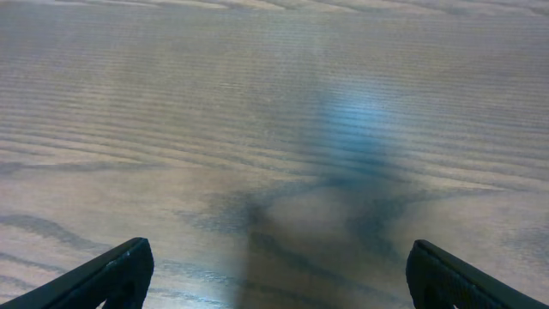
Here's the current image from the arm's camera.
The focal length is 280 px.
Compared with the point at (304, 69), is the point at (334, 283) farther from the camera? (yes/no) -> No
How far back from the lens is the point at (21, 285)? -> 18.3 centimetres
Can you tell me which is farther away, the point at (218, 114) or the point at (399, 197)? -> The point at (218, 114)
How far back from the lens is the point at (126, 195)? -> 20.6 centimetres
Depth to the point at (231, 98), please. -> 23.8 centimetres
